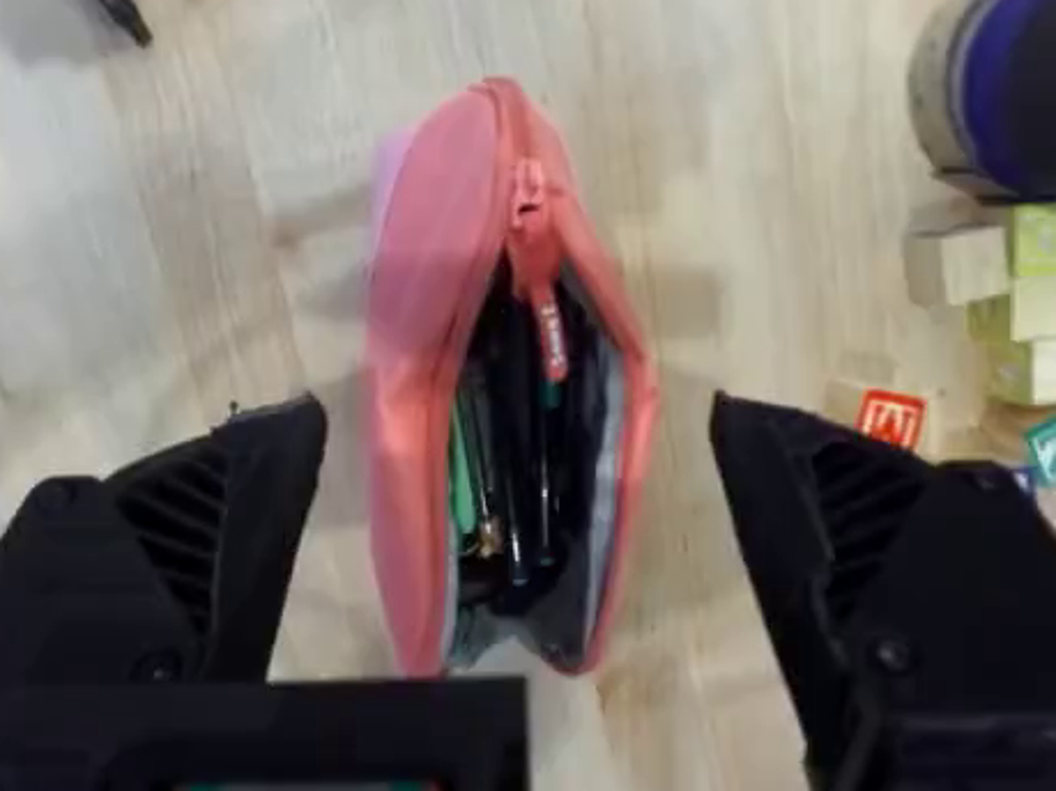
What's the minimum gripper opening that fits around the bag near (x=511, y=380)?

10.6 cm

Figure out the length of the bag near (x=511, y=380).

22.0 cm

